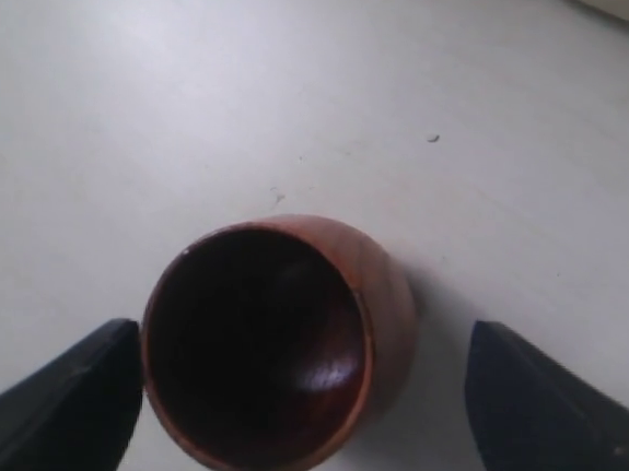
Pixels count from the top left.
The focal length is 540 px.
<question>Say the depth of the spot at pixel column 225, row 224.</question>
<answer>Approximately 23.0 centimeters</answer>
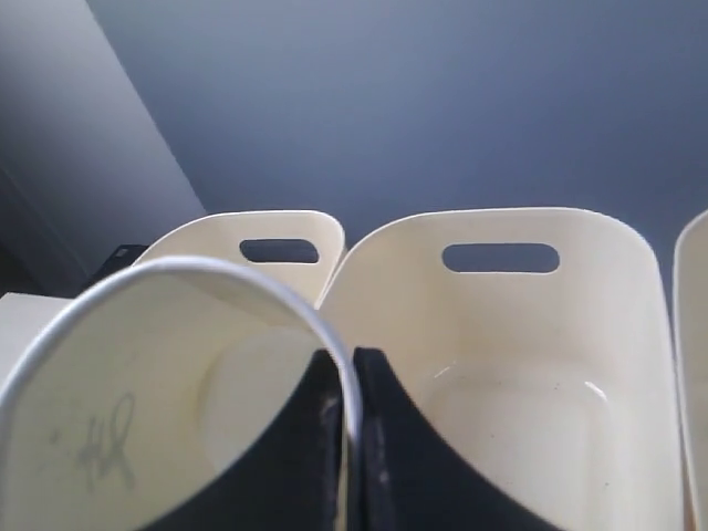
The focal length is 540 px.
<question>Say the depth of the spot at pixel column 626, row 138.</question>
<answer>Approximately 61.4 centimeters</answer>
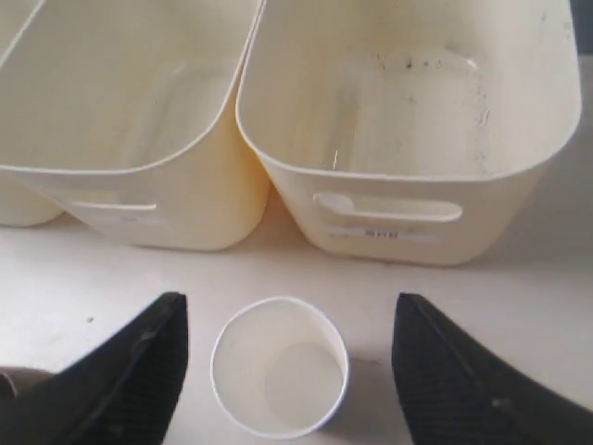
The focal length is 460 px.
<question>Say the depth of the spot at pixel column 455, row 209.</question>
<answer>Approximately 25.1 centimeters</answer>
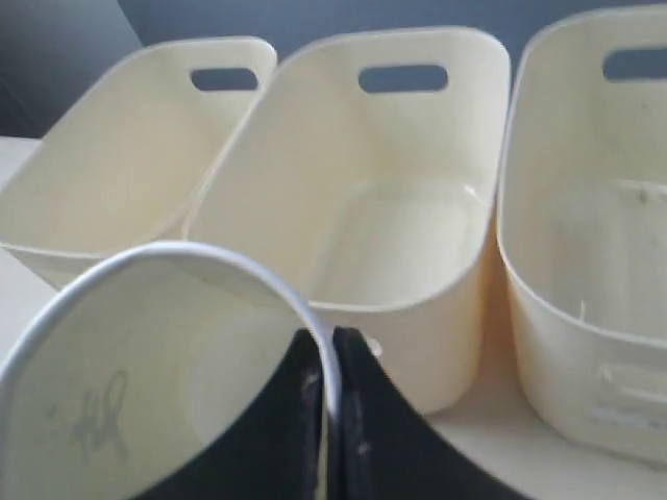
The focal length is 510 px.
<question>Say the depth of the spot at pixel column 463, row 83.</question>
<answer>Approximately 39.9 centimeters</answer>
